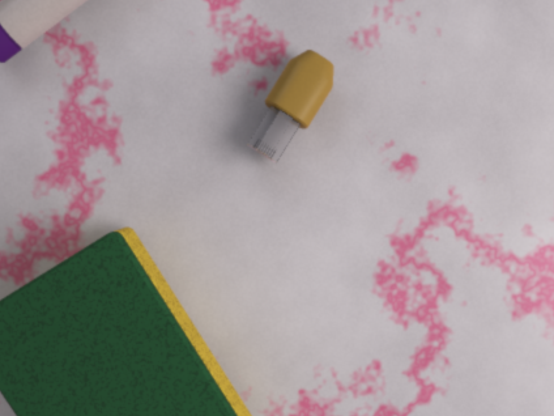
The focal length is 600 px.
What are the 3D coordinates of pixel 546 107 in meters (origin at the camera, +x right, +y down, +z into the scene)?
(0.095, -0.035, 0.222)

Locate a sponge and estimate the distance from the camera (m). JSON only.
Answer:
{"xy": [118, 390], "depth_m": 0.181}

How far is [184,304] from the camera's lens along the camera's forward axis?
21.2 cm

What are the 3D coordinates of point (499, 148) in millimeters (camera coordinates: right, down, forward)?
(79, -21, 221)

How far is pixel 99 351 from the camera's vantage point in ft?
0.592

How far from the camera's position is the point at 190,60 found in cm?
21.1

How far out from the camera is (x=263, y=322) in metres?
0.215

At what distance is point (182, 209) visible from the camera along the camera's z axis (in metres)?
0.212

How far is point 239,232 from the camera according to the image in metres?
0.213

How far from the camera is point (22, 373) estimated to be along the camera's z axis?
178 mm

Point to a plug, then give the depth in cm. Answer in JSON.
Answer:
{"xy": [293, 102], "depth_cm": 19.9}

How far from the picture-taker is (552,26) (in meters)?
0.221
